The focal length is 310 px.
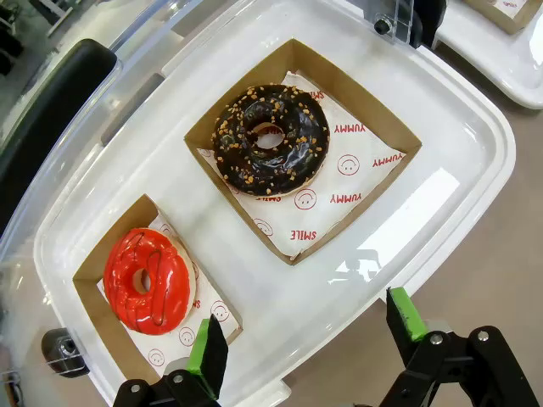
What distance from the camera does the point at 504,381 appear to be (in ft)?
0.207

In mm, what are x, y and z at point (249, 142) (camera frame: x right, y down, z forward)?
(-15, -49, 226)

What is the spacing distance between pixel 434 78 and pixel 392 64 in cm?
3.9

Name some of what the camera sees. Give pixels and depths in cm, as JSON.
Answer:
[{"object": "nut-topped chocolate donut", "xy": [271, 140], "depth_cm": 23.8}, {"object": "red donut", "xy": [148, 275], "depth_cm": 23.5}]

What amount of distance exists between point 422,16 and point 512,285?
231 mm

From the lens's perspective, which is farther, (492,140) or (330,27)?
(330,27)

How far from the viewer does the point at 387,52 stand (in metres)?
0.233

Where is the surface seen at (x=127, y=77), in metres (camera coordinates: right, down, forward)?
(-0.150, -0.137, 0.279)

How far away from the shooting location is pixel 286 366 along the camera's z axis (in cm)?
21.6

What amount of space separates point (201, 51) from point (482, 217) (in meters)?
0.307

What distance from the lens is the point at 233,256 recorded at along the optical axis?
0.248m

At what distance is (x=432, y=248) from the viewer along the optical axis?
19.9 cm

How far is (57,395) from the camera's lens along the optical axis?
28.7 cm

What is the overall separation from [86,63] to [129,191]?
9.21 inches

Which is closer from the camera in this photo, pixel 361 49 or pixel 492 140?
pixel 492 140

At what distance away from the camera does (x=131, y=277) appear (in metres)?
0.243

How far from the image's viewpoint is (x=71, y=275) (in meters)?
0.287

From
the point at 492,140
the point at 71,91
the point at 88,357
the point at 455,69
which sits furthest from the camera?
the point at 88,357
